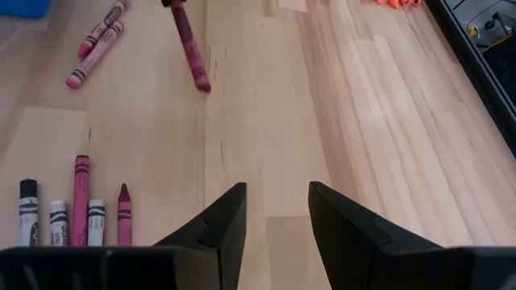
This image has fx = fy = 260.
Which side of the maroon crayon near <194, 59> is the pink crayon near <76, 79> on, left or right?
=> left
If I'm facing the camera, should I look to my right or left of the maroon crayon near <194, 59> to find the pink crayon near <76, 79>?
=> right
